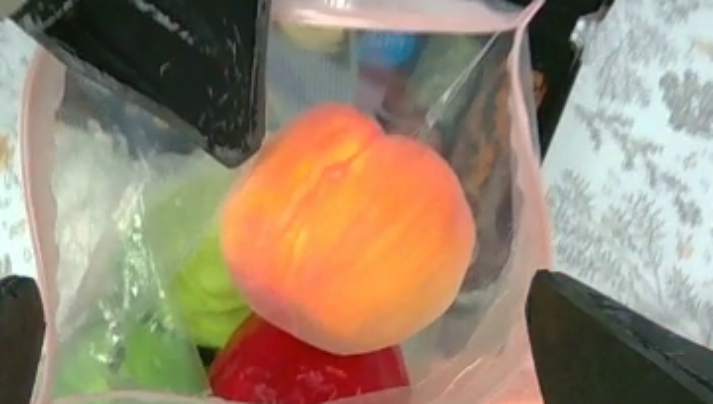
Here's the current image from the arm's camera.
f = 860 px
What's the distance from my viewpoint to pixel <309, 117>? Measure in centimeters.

26.0 centimeters

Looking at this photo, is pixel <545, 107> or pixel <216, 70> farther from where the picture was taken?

pixel <545, 107>

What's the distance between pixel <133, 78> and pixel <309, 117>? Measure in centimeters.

6.1 centimeters

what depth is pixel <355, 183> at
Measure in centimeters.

25.4 centimeters

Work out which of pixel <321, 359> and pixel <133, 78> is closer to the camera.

pixel <133, 78>

